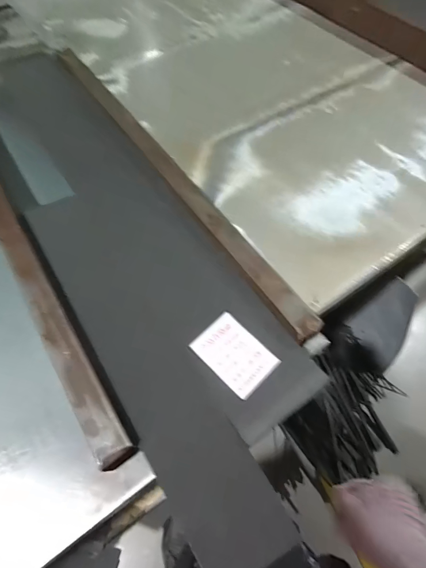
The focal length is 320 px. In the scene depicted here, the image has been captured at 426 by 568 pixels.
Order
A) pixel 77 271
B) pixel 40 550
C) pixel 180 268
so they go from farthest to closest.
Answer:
pixel 180 268 → pixel 77 271 → pixel 40 550

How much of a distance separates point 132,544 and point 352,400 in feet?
2.952

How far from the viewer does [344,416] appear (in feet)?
3.876

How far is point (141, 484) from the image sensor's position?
43.2 centimetres

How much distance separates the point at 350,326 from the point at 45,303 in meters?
1.205

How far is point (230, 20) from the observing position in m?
1.055

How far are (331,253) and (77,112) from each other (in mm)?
608

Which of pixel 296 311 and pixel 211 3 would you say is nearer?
pixel 296 311

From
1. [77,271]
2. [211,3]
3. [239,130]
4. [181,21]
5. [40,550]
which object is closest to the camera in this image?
[40,550]

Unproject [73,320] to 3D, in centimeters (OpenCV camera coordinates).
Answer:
(-19.9, 5.1, 46.3)

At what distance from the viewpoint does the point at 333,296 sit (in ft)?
1.832

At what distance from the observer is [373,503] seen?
0.369 metres

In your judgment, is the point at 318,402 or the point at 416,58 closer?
the point at 416,58

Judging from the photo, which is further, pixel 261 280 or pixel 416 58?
pixel 416 58

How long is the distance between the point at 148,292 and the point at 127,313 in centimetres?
5.5

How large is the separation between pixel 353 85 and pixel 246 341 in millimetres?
800

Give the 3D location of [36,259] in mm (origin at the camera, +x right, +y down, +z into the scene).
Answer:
(-278, -39, 512)

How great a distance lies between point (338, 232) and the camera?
0.644m

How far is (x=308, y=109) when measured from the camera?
2.740 ft

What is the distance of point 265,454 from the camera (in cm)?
102.5

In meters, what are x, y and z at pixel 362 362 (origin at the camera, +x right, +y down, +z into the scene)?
(0.613, 0.319, 1.326)

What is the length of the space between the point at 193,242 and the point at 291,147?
0.380 meters

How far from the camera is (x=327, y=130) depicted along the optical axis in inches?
32.31
